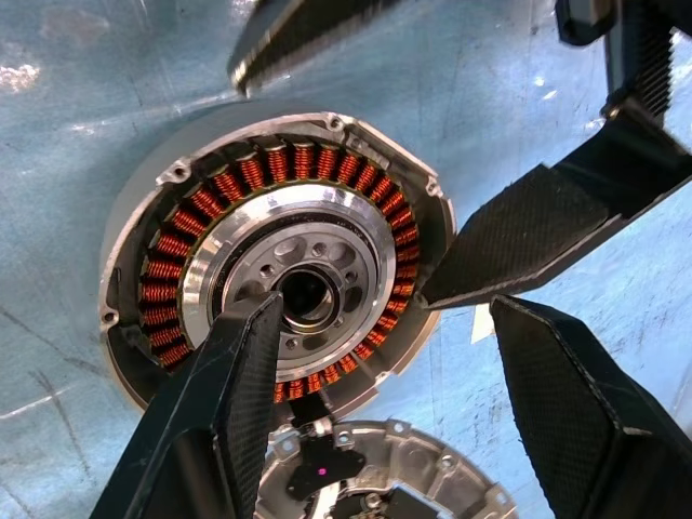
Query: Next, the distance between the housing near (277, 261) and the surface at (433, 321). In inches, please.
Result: 2.0 inches
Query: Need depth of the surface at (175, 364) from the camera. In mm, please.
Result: 103 millimeters
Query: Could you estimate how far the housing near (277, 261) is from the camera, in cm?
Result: 10.2 centimeters
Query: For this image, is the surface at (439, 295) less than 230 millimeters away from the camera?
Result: Yes
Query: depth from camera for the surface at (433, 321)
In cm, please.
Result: 12.6 centimeters
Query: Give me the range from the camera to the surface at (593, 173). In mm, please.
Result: 104 millimeters
